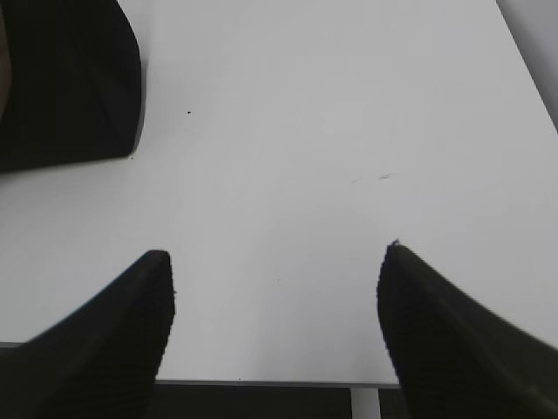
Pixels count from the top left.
Pixel (166, 26) appears at a camera distance of 52.8 centimetres.
The camera's distance to pixel (164, 153) comes out to 41.5 centimetres.
From where the picture was taken, pixel (138, 314) is about 9.4 centimetres away.
